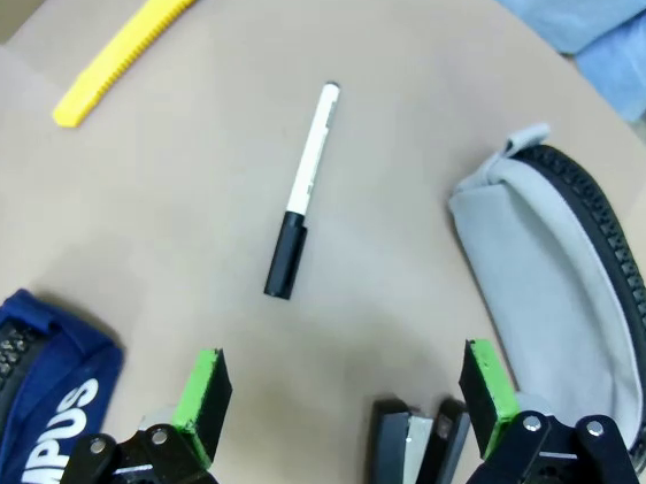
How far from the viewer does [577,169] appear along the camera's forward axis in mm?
187

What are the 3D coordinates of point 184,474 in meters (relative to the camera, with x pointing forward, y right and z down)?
(0.081, -0.031, 0.052)

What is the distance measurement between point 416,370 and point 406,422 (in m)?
0.036

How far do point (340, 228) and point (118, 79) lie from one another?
180mm

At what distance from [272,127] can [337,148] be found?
0.140 feet

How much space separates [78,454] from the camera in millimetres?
80

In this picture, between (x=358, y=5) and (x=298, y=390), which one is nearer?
(x=298, y=390)

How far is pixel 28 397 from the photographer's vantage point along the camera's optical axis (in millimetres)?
150

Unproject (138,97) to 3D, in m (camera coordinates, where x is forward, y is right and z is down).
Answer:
(0.246, -0.121, -0.096)

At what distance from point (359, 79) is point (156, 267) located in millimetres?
177

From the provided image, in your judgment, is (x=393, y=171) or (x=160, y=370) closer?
(x=160, y=370)

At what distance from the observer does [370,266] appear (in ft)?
0.827

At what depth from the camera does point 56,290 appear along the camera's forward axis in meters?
0.226

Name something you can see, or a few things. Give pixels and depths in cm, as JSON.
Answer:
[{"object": "marker", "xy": [304, 193], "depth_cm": 24.7}]

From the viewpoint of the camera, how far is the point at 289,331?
9.51 inches

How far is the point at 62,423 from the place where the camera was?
0.628 feet

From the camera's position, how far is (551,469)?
3.22 inches

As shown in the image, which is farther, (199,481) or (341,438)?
(341,438)
